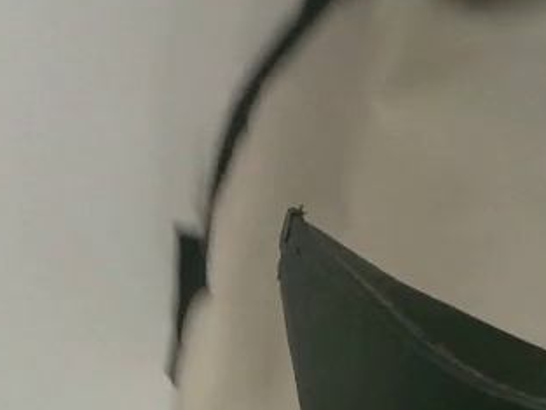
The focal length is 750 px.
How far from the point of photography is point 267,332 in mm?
296

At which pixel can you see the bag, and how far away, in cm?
(501,129), 28.6 cm

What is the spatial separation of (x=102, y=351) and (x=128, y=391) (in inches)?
0.96

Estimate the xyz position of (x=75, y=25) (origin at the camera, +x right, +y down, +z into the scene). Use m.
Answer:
(-0.104, -0.095, 0.381)

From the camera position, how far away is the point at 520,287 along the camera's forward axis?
11.20 inches

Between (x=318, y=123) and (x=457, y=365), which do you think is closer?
(x=457, y=365)

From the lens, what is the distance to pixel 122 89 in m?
0.376

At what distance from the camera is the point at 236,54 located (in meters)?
0.355

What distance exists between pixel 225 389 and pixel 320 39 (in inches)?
5.31

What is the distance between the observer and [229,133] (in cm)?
26.2

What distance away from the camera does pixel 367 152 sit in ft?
0.991

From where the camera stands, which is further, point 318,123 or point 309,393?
point 318,123

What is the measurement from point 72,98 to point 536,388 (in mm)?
341

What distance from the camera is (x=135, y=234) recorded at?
0.380 m

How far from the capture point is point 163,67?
36.7 cm

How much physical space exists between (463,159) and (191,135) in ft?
0.434

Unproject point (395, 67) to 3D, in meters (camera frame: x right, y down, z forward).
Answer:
(0.045, -0.053, 0.300)

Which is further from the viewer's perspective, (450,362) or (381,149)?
(381,149)
